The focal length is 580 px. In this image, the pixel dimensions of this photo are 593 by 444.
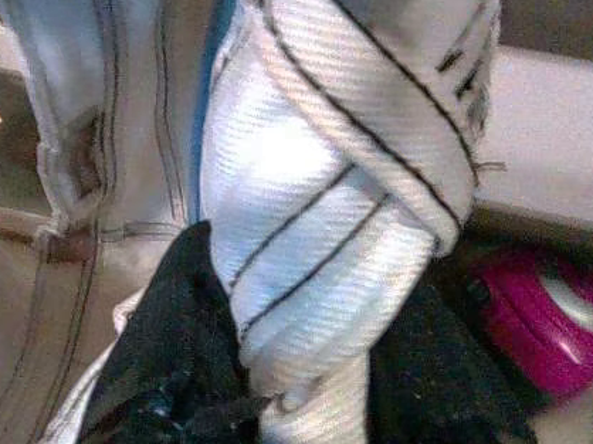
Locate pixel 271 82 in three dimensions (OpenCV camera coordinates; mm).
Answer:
(-3, -14, 58)

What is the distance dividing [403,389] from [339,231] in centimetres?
1.7

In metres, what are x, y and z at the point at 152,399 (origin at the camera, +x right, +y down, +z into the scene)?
(-0.014, 0.018, 0.056)

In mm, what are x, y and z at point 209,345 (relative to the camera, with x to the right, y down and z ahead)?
(-9, 13, 61)

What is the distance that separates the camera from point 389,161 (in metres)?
0.06

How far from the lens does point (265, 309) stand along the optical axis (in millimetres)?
62

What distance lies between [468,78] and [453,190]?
13mm

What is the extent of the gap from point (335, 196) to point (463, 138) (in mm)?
16

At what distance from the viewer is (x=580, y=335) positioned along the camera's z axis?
810 millimetres

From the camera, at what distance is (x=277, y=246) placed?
0.06 m

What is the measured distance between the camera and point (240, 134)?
61mm

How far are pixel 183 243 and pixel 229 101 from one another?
0.068ft

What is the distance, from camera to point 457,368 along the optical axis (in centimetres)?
6.1

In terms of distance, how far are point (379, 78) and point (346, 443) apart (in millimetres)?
37

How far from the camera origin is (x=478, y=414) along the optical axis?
5.7cm

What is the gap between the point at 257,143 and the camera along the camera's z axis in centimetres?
6.0

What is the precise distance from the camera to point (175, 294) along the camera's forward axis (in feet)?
0.21
